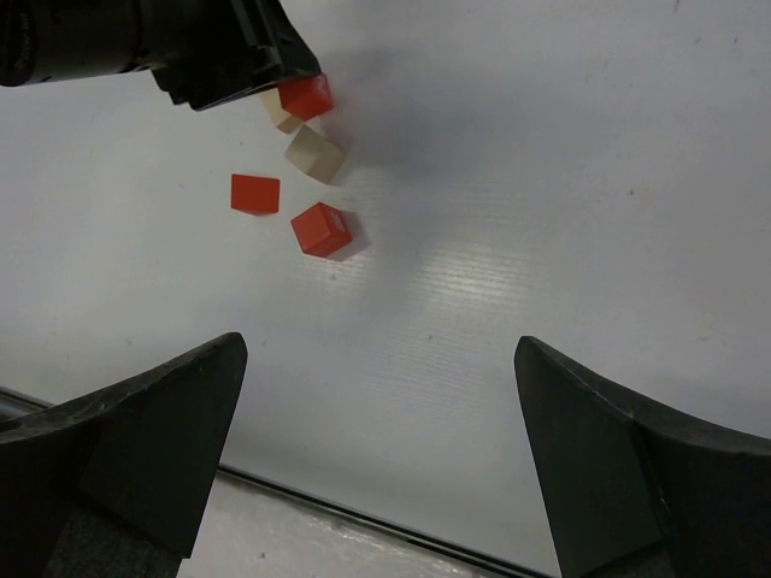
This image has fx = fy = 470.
In the camera image, with column numbers increasing leftward, does the red cube at (x=322, y=234) have a smaller or larger column number than the gripper?
larger
If the left side of the image is trimmed away right up to the gripper, is the red cube at (x=322, y=234) removed?
yes
If the next step is grabbing the tan cube at (x=311, y=153), which way, left or right in the camera image, should the gripper head?
left
